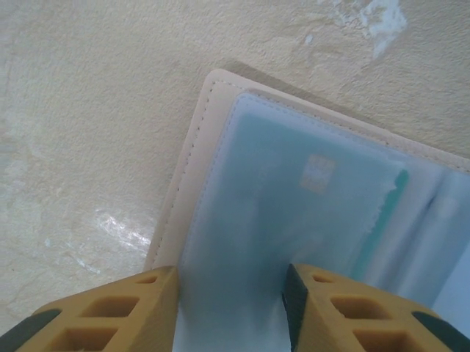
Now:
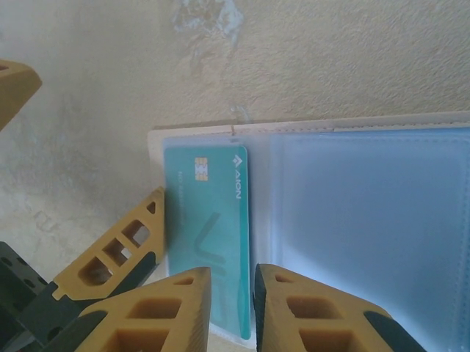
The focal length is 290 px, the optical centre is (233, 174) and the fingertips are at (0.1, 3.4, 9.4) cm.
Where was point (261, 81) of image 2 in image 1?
[405, 119]
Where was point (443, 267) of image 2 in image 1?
out of view
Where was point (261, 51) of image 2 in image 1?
[417, 80]
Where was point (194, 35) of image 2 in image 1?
[313, 13]
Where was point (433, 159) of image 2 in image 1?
out of view
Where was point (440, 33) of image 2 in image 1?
out of view
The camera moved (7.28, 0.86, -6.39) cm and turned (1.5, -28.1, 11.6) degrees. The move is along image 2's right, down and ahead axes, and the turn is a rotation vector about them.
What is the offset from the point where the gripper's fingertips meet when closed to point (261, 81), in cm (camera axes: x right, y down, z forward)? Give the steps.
Match in image 1: (405, 119)
Lens distortion: small
Corrected for the turn = (405, 119) rotated by (-1.5, 28.1, -11.6) degrees = (675, 21)
Shift in x = 675 − 261 = 414 px
Pixels from centre = 675 − 233 = 442 px
Depth = (focal length × move right − pixels from centre × move ahead) ÷ shift = (290 × 7.28 − 442 × (-6.39)) ÷ 414 = (2111.2 − (-2824.38)) ÷ 414 = 4935.58 ÷ 414 = 11.9 cm
Right of the camera = (x − centre x) × depth ÷ focal length = (261 − 233) × 11.9 ÷ 290 = 1.1 cm
Down from the camera = (y − centre y) × depth ÷ focal length = (81 − 174) × 11.9 ÷ 290 = -3.8 cm
Offset = (right, down, depth) − fingertips = (1.1, -3.8, 11.9) − (0.1, 3.4, 9.4) = (1.0, -7.2, 2.5) cm
Would the fingertips close on that exact spot? no
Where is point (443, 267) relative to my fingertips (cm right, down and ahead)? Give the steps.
Match in image 1: out of view, so can't triangulate
Estimated depth ≈ 8.8 cm
Right of the camera ≈ 6.5 cm
Down from the camera ≈ 2.9 cm
Offset = (right, down, depth) − fingertips = (6.5, 2.9, 8.8) − (0.1, 3.4, 9.4) = (6.4, -0.5, -0.6) cm
Would the fingertips close on that exact spot? no
